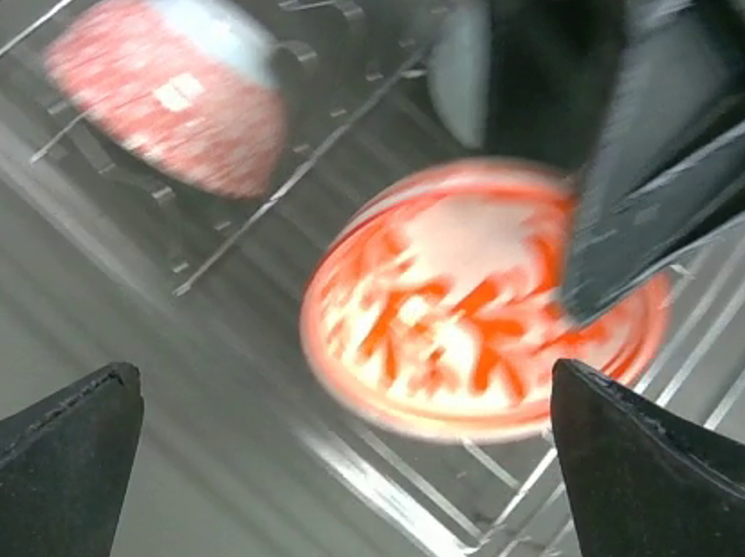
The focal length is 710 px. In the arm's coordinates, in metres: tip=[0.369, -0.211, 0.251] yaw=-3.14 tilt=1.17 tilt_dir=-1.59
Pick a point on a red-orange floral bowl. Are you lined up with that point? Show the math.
Red-orange floral bowl: at (433, 327)
Spot straight below the gripper: (332, 455)
Error right in the picture ≈ 0.029 m
Error up in the picture ≈ 0.028 m
Picture right, in the arm's axes = (cos(yaw), sin(yaw)) = (cos(-3.14), sin(-3.14)) = (-1.000, -0.002)
Picture up, in the arm's axes = (-sin(yaw), cos(yaw)) = (0.002, -1.000)
Move = error right × picture right + error up × picture up = 0.029 × (-1.000, -0.002) + 0.028 × (0.002, -1.000) = (-0.029, -0.028) m
New position = tip + move = (0.369, -0.211) + (-0.029, -0.028) = (0.340, -0.239) m
Distance to move = √((-0.029)² + (-0.028)²) = 0.040 m
Lined up (within 0.02 m)? 0.040 ≥ 0.02, so no
